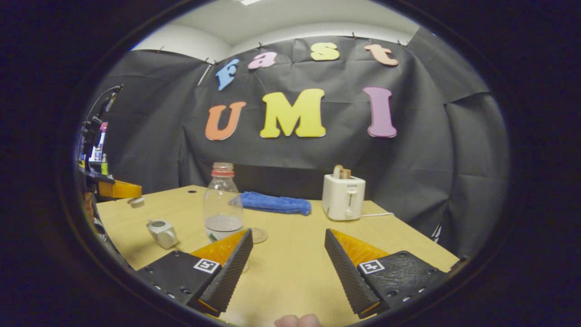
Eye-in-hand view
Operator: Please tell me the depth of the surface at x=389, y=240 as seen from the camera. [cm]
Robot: 27.8 centimetres
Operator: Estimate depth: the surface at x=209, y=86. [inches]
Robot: 39.5 inches
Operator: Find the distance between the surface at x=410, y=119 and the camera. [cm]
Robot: 51.0 centimetres
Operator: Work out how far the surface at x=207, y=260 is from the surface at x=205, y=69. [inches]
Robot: 75.4 inches
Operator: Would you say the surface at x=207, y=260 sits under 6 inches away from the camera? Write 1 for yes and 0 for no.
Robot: 1
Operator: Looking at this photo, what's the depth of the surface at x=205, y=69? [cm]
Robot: 107.6 centimetres
